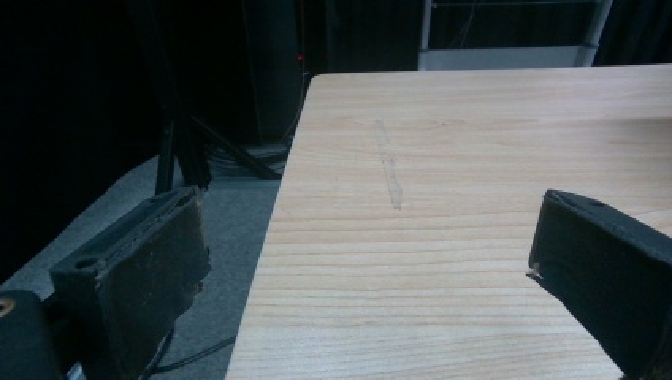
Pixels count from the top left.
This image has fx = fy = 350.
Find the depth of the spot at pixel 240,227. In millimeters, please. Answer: About 1107 mm.
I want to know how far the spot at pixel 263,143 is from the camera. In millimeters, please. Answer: About 1397 mm.
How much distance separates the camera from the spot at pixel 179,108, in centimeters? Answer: About 102 cm.
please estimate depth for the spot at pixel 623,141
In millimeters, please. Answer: About 277 mm.
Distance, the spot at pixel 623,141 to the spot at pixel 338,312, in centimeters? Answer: About 28 cm.
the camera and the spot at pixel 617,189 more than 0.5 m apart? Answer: No.
